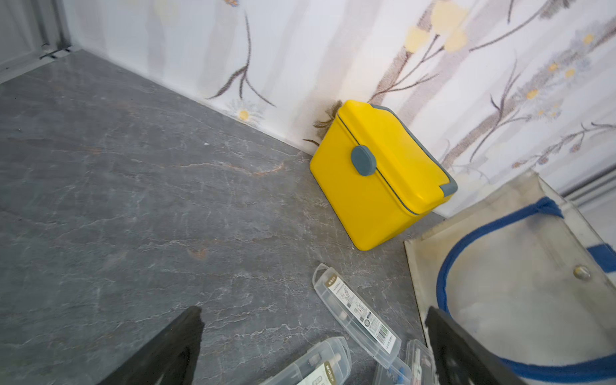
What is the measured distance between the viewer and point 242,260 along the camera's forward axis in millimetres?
286

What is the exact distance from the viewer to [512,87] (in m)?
0.429

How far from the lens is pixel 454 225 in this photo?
0.375m

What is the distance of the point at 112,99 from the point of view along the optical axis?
33.6 centimetres

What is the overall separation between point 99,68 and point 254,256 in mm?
369

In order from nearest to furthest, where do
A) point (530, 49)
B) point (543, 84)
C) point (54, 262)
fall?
1. point (54, 262)
2. point (530, 49)
3. point (543, 84)

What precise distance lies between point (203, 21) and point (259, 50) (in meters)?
0.095

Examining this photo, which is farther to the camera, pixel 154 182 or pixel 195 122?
pixel 195 122

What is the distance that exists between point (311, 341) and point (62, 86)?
45.3 centimetres

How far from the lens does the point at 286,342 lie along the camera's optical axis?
255 mm

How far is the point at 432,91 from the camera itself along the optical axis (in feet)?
1.441

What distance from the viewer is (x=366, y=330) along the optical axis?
276 millimetres

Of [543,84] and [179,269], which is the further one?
[543,84]

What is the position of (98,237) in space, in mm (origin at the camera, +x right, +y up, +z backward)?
(-213, -43, -233)

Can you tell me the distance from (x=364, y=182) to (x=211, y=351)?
10.83 inches

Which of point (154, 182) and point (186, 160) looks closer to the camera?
point (154, 182)

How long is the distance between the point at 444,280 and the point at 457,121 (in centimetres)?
33.7

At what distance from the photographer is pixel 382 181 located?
1.064 feet

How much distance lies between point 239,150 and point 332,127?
0.168 m

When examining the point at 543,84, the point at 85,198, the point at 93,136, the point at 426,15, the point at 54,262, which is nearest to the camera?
the point at 54,262

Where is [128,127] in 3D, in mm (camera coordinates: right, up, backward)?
(-253, 86, -321)

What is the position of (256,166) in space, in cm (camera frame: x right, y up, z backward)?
(-8.9, 4.4, -39.3)

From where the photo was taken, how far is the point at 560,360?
20.4 cm
